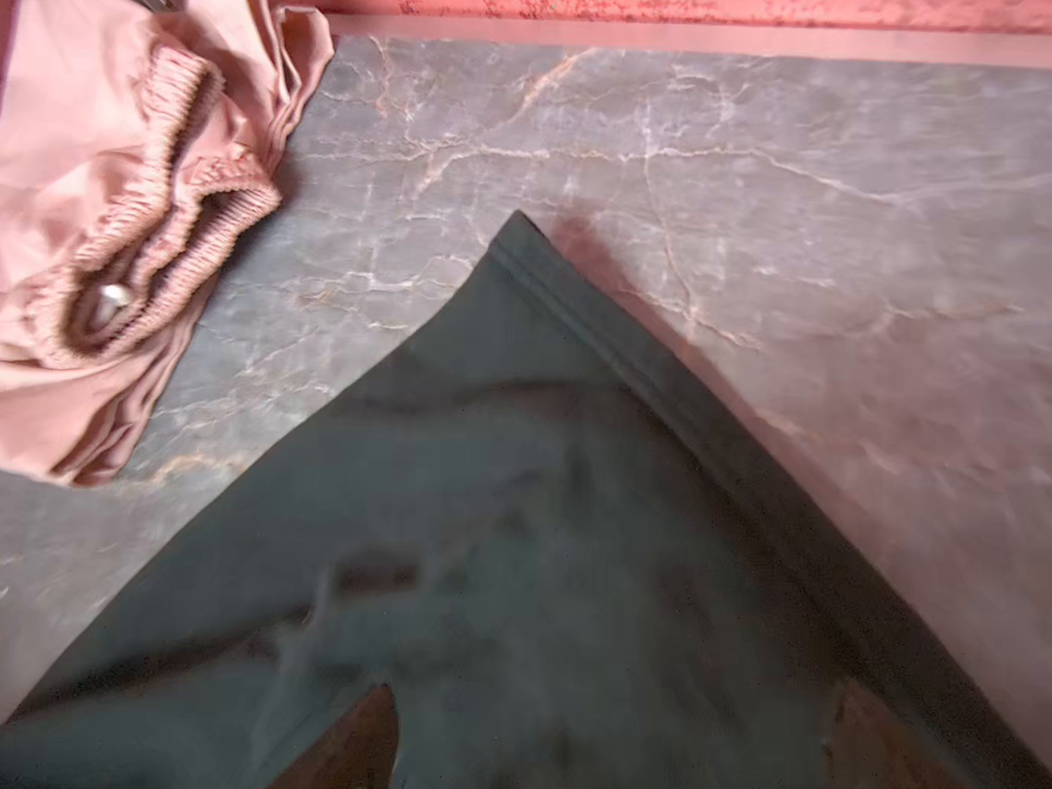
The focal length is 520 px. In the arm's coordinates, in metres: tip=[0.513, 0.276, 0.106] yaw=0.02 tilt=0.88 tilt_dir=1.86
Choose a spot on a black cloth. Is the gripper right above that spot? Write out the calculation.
Black cloth: pixel (522, 536)
Going straight down, the gripper lands at: (673, 684)
Gap right in the picture ≈ -0.051 m
Gap up in the picture ≈ 0.045 m
Picture right, in the arm's axes = (cos(yaw), sin(yaw)) = (cos(0.02), sin(0.02)) = (1.000, 0.020)
Picture up, in the arm's axes = (-sin(yaw), cos(yaw)) = (-0.020, 1.000)
Move = gap right × picture right + gap up × picture up = -0.051 × (1.000, 0.020) + 0.045 × (-0.020, 1.000) = (-0.052, 0.044) m
Target = tip + move = (0.513, 0.276) + (-0.052, 0.044) = (0.461, 0.320) m
Length of the move = √((-0.052)² + 0.044²) = 0.068 m
Lined up (within 0.02 m)? 0.068 ≥ 0.02, so no
